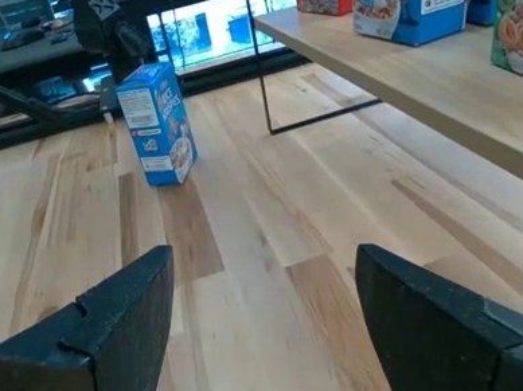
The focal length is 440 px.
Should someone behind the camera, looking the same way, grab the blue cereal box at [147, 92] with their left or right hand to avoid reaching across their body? left
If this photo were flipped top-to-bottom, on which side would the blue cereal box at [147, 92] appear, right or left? left
